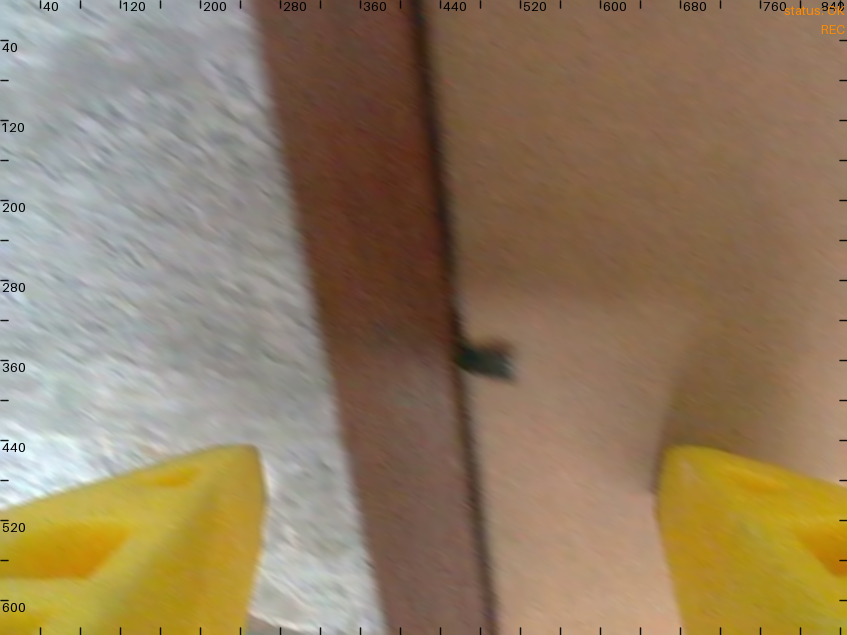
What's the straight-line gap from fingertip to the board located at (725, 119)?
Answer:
57 mm
